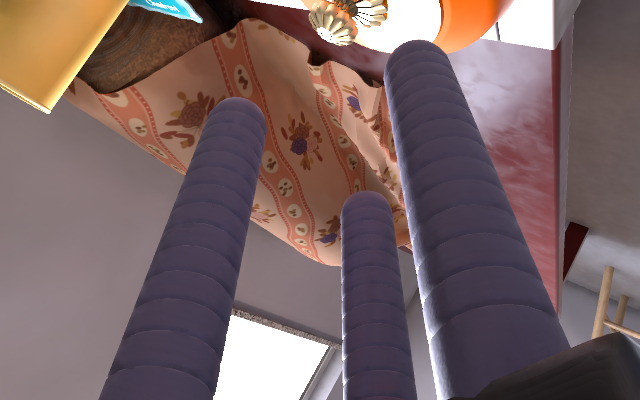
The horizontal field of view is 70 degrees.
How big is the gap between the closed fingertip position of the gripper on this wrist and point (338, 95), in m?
0.54

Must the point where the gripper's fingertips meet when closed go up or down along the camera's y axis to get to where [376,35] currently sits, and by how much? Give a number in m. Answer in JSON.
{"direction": "up", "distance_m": 0.056}

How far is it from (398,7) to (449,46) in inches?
1.34

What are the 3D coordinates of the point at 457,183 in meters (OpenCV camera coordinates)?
(0.022, -0.003, 0.072)

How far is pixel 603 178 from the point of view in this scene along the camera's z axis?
1096 mm

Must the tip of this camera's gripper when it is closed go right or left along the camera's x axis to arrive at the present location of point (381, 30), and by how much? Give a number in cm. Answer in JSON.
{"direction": "right", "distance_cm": 2.2}

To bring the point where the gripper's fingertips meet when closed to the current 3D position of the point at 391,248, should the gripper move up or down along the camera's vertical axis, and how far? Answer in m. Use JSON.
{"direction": "down", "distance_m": 0.035}

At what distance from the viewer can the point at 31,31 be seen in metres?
0.31

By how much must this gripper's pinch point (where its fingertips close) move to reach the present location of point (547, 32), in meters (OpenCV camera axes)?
(0.098, -0.055, 0.071)

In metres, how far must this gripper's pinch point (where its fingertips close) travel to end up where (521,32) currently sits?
0.13

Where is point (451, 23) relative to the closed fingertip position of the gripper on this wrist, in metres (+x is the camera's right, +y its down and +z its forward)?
(0.047, -0.050, 0.046)

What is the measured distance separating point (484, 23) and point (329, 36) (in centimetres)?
6.3

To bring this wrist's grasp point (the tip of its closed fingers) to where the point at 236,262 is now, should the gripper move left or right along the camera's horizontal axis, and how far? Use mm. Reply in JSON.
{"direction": "left", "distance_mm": 22}

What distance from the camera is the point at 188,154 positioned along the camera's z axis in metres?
0.65

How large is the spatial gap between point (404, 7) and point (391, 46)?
34mm

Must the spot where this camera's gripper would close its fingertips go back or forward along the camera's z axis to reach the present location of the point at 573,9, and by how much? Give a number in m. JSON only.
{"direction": "forward", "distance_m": 0.078}

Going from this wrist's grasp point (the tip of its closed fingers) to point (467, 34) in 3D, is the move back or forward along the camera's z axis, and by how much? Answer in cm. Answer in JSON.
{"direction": "forward", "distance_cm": 5.6}

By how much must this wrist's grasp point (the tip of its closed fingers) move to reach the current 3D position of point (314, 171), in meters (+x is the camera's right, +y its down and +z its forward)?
(-0.016, -0.029, 0.678)

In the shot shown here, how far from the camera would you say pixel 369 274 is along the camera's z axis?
0.401ft

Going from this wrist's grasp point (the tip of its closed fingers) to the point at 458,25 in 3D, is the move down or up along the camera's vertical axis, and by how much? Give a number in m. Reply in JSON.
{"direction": "up", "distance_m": 0.050}
